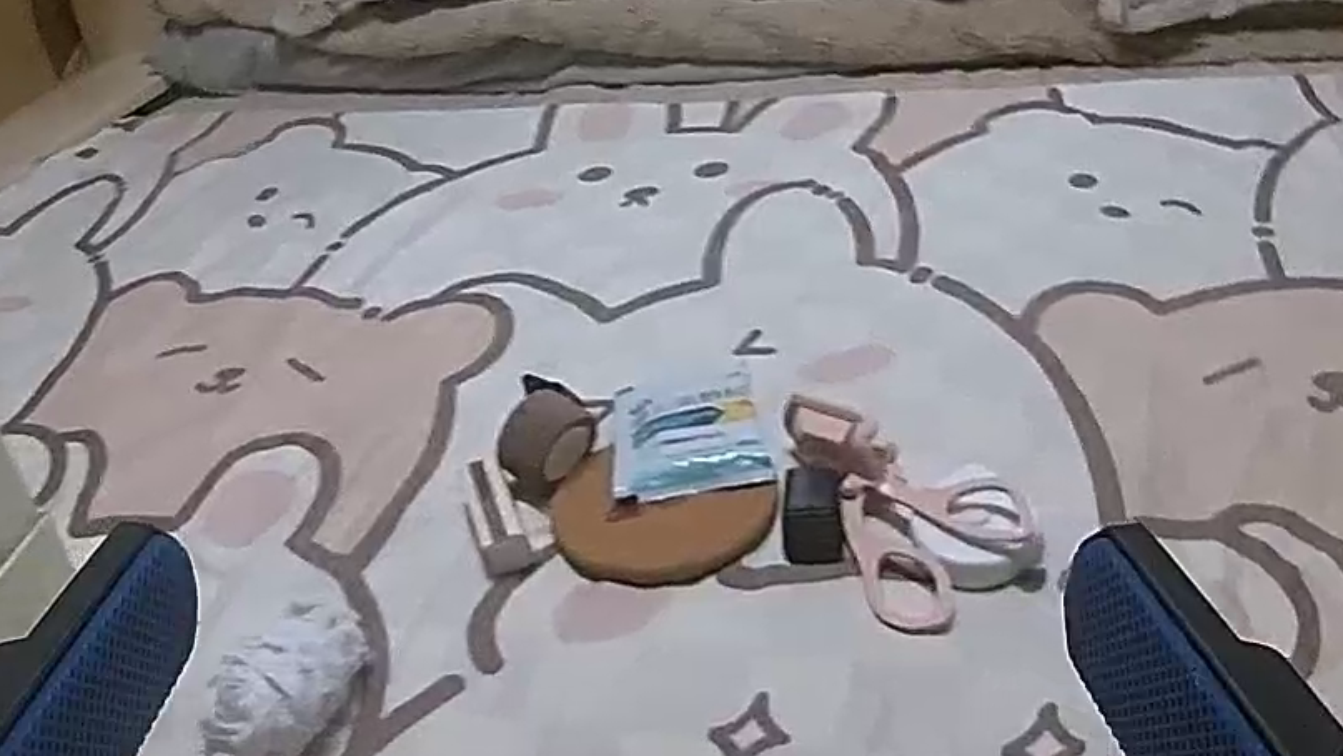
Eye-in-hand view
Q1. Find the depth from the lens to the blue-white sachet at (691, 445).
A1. 43.7 centimetres

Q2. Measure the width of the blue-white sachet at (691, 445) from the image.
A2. 7.0 centimetres

